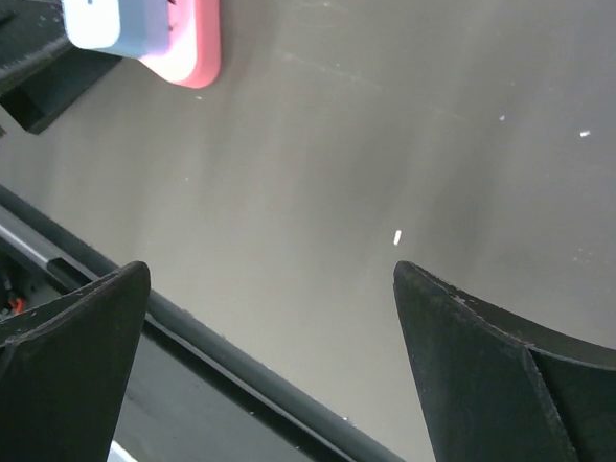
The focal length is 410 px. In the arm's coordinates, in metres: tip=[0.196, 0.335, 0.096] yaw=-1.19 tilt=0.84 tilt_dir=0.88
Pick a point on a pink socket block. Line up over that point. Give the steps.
Pink socket block: at (191, 62)
Spot straight below the gripper: (345, 230)
Gap right in the picture ≈ -0.076 m
Gap up in the picture ≈ 0.087 m
Picture right, in the arm's axes = (cos(yaw), sin(yaw)) = (cos(-1.19), sin(-1.19)) = (0.372, -0.928)
Picture up, in the arm's axes = (-sin(yaw), cos(yaw)) = (0.928, 0.372)
Move = gap right × picture right + gap up × picture up = -0.076 × (0.372, -0.928) + 0.087 × (0.928, 0.372) = (0.052, 0.103) m
Target = tip + move = (0.196, 0.335) + (0.052, 0.103) = (0.248, 0.438) m
Length of the move = √(0.052² + 0.103²) = 0.115 m
Lined up before moving (within 0.02 m)? 0.115 ≥ 0.02, so no
